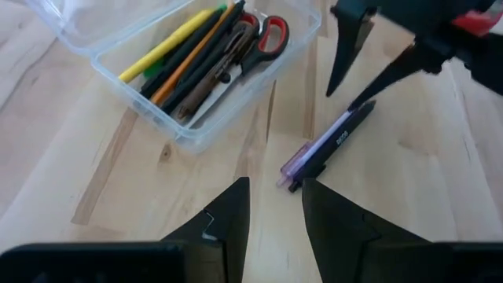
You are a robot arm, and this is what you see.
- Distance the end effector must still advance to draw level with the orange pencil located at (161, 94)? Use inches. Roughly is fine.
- 6 in
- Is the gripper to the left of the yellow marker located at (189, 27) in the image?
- No
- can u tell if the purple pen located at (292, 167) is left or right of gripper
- Right
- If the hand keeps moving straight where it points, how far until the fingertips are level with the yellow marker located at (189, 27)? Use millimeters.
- 196 mm
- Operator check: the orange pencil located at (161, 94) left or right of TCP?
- Left
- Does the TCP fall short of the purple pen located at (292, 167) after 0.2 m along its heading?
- No
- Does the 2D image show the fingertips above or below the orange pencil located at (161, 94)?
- Below
